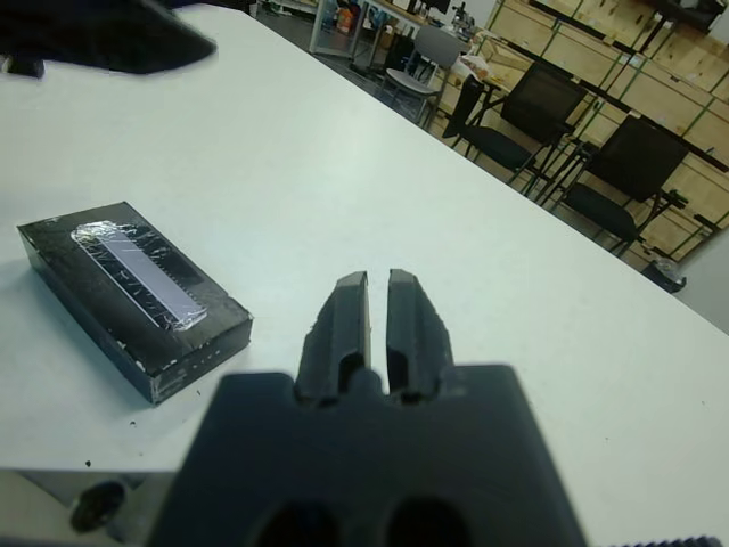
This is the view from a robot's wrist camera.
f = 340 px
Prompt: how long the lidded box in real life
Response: 0.119 metres

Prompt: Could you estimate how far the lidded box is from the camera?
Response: 0.167 metres

